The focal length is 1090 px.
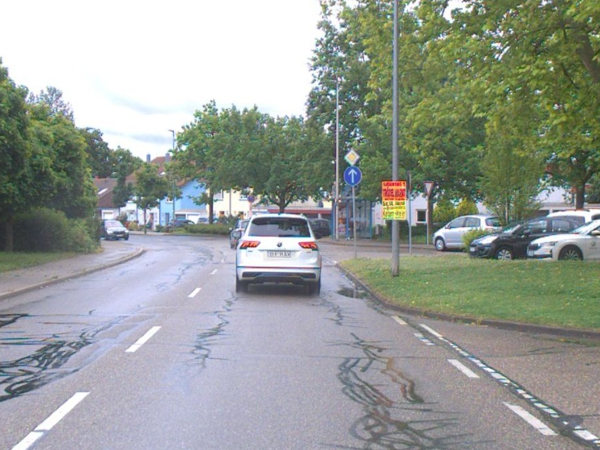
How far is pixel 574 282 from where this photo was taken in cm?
1966

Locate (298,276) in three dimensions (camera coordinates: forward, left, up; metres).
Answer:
(22.17, 0.03, -1.00)

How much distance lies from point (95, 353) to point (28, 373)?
5.26 ft

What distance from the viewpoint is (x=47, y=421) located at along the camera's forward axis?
28.2 feet

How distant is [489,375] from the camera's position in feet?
37.3

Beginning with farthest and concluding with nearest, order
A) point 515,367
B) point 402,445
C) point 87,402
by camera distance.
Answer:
point 515,367, point 87,402, point 402,445

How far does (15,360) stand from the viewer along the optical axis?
1247 centimetres

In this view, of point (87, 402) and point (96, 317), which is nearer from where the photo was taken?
point (87, 402)

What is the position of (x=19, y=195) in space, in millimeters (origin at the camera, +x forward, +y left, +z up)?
(33363, 8577, 861)

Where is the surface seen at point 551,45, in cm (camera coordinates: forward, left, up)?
(2679, -618, 422)

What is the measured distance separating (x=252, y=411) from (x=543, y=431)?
7.65 ft

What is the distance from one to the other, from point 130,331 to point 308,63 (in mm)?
55576

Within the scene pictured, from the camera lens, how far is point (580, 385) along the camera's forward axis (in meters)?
10.7

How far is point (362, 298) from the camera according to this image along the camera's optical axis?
22362 mm

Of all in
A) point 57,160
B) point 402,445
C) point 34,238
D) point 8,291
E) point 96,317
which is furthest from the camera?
point 34,238

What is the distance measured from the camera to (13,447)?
758cm

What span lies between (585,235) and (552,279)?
1168 centimetres

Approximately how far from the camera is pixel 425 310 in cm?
1841

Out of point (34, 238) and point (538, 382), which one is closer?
point (538, 382)

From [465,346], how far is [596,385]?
11.3ft

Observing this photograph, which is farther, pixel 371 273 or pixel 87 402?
pixel 371 273

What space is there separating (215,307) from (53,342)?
523 centimetres

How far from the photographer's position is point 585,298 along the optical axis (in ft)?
58.0
